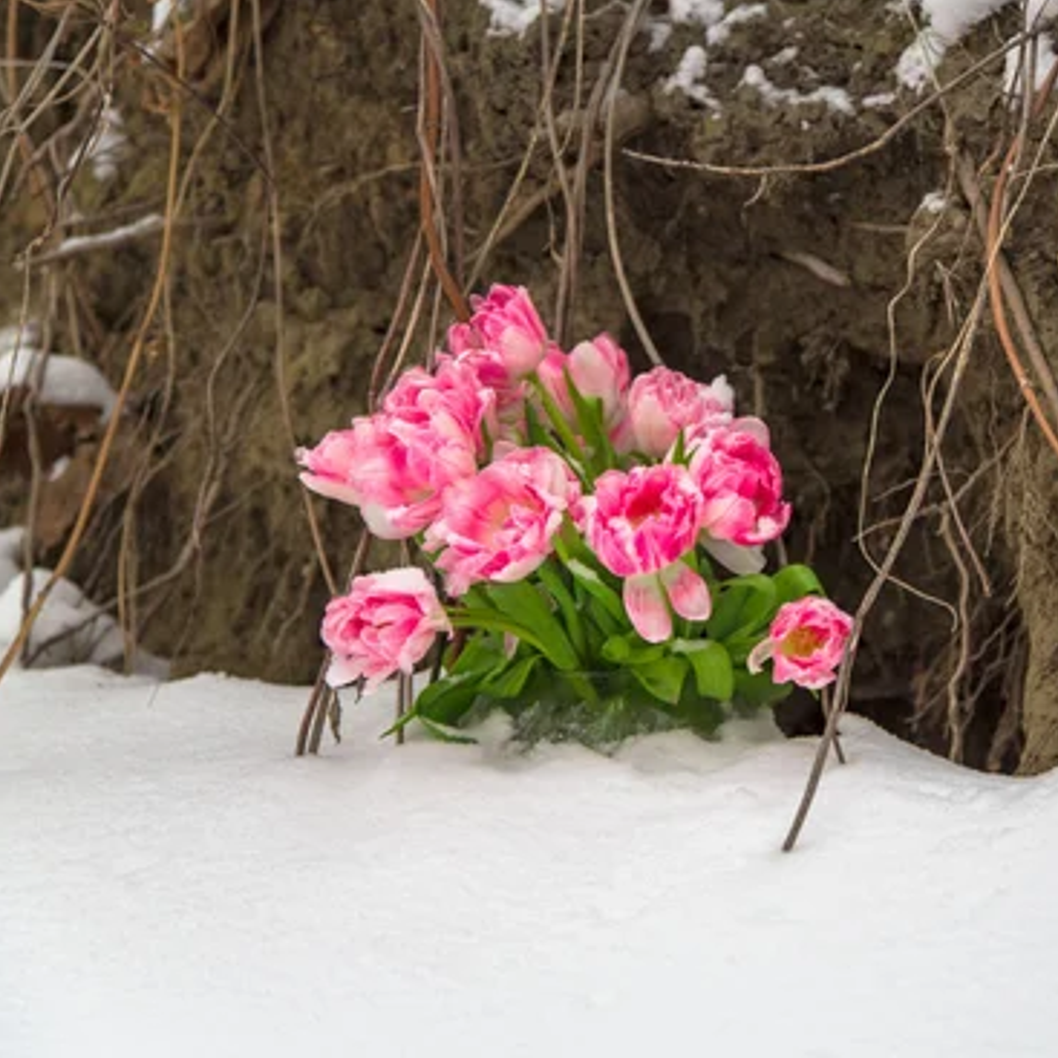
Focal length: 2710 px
longest side of the bouquet of flowers in snow at (569, 540) ... 1 ft
measured depth of the bouquet of flowers in snow at (569, 540) ... 5 ft
